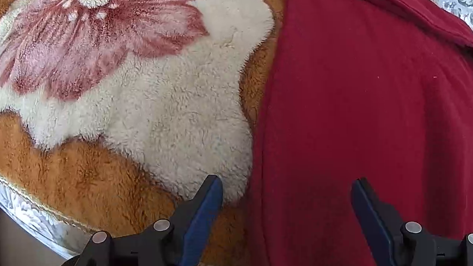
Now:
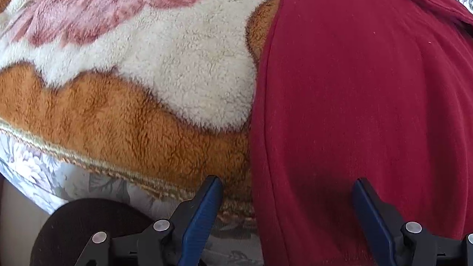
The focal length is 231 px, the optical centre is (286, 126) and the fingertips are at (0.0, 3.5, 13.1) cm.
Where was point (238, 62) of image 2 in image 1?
[232, 128]
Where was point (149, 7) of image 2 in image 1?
[133, 56]
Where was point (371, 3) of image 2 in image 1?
[374, 35]
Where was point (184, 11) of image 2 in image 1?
[171, 61]
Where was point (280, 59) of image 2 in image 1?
[278, 116]
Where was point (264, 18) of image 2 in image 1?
[259, 67]
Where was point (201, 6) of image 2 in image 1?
[189, 55]
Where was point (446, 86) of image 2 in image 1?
[447, 120]
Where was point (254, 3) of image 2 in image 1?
[248, 48]
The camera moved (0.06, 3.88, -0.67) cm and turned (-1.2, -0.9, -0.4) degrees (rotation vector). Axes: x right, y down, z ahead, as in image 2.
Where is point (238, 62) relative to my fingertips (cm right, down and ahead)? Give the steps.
Same point in image 1: (232, 128)
Lens distortion: small
With the camera's turn undone = (232, 128) rotated by (1.2, 0.9, 0.4) degrees = (236, 123)
Parallax in y = 123 − 62 = 61 px
Pixels from centre = 123 − 126 = -3 px
Depth = (focal length × move down − pixels from centre × move ahead) / parallax = (231 × 3.88 − (-3) × (-0.67)) / 61 = (896.28 − 2.01) / 61 = 894.27 / 61 = 14.7 cm
Right of the camera ≈ -3.2 cm
Down from the camera ≈ -4.2 cm
Offset = (right, down, depth) − fingertips = (-3.2, -4.2, 14.7) − (0.0, 3.5, 13.1) = (-3.2, -7.7, 1.6) cm
If I closed now, would that point be between the fingertips? no
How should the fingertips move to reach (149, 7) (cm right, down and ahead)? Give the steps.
Same point in image 1: (133, 56)
Lens distortion: too large to triangulate
Depth by eye ≈ 13.6 cm
Right of the camera ≈ -10.5 cm
Down from the camera ≈ -9.1 cm
Offset = (right, down, depth) − fingertips = (-10.5, -9.1, 13.6) − (0.0, 3.5, 13.1) = (-10.5, -12.6, 0.5) cm
If I closed now, would that point be between the fingertips? no
